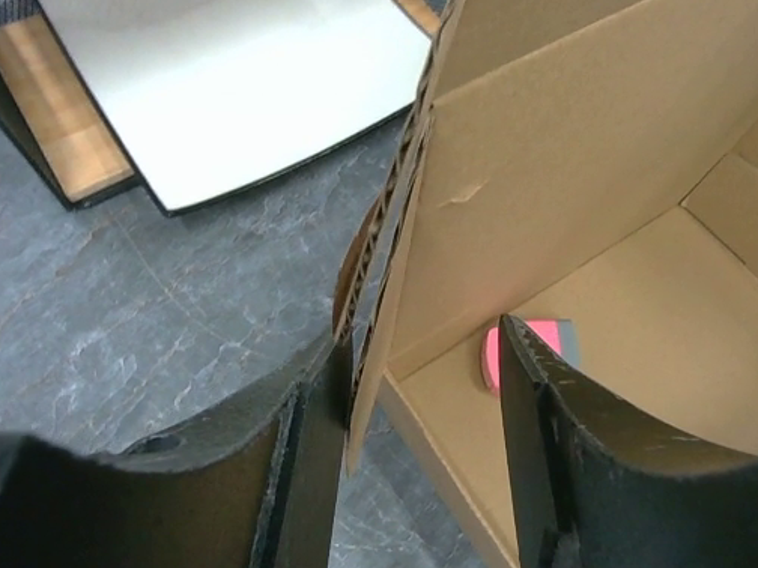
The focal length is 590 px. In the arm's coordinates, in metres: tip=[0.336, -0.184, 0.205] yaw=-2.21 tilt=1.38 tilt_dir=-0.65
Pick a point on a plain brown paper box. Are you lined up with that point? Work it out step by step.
Plain brown paper box: at (648, 59)
Where the gripper would land if lowered vertically: (398, 461)
Error right in the image ~ 0.063 m
Error up in the image ~ 0.077 m
Image right, in the arm's axes = (cos(yaw), sin(yaw)) = (cos(-2.21), sin(-2.21)) = (-0.597, -0.803)
Image up, in the arm's axes = (-sin(yaw), cos(yaw)) = (0.803, -0.597)
Move = error right * image right + error up * image up = 0.063 * (-0.597, -0.803) + 0.077 * (0.803, -0.597) = (0.024, -0.097) m
Target = tip + move = (0.336, -0.184) + (0.024, -0.097) = (0.360, -0.281) m
Length of the move = sqrt(0.024**2 + (-0.097)**2) = 0.100 m
Lined up (within 0.02 m)? 0.100 >= 0.02, so no
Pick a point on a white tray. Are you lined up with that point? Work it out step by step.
White tray: at (236, 51)
Where the gripper would land if lowered vertically: (398, 461)
Error right in the image ~ -0.117 m
Error up in the image ~ 0.255 m
Image right, in the arm's axes = (cos(yaw), sin(yaw)) = (cos(-2.21), sin(-2.21)) = (-0.597, -0.803)
Image up, in the arm's axes = (-sin(yaw), cos(yaw)) = (0.803, -0.597)
Move = error right * image right + error up * image up = -0.117 * (-0.597, -0.803) + 0.255 * (0.803, -0.597) = (0.275, -0.058) m
Target = tip + move = (0.336, -0.184) + (0.275, -0.058) = (0.611, -0.242) m
Length of the move = sqrt(0.275**2 + (-0.058)**2) = 0.281 m
Lined up (within 0.02 m)? 0.281 >= 0.02, so no
